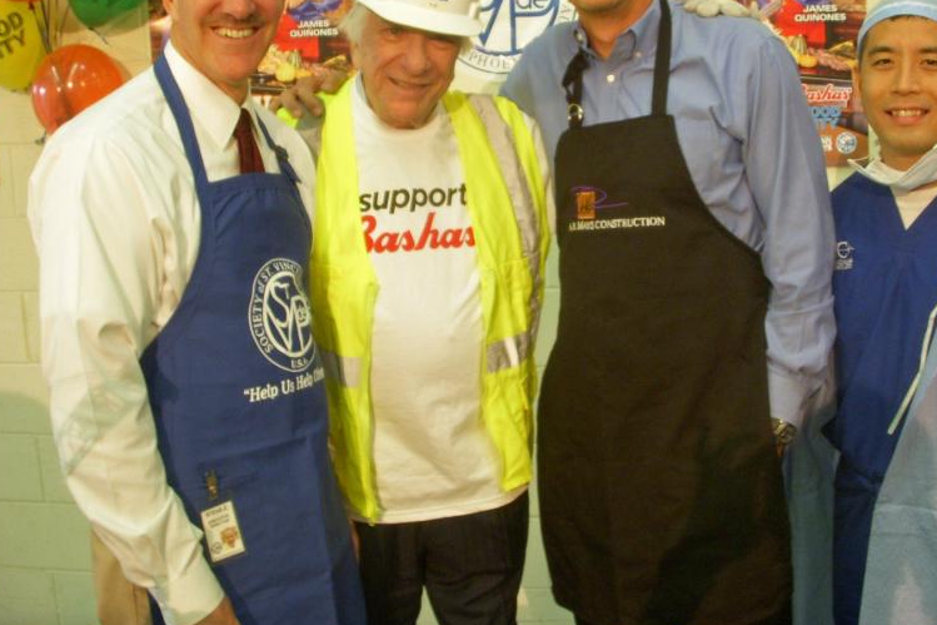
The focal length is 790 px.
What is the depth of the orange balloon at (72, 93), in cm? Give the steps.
Edge pixels: (36, 118), (118, 62)
True size: about 28.8 cm
Size in pixels = sqrt((118 - 36)^2 + (118 - 62)^2) = 99 px
Depth = focal length * true size / size in pixels = 790 * 28.8 / 99 = 229.8 cm
